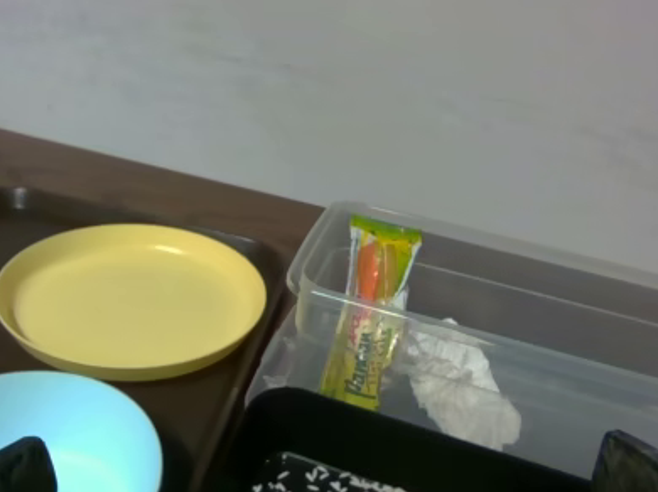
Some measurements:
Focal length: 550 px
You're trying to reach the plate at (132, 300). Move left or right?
Left.
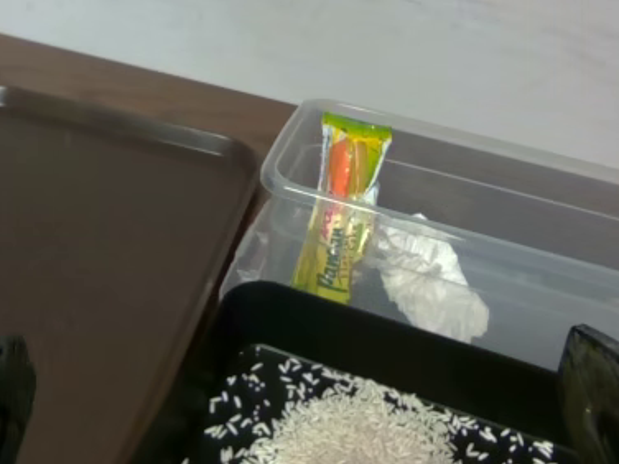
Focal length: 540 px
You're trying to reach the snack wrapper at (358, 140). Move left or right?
Right.
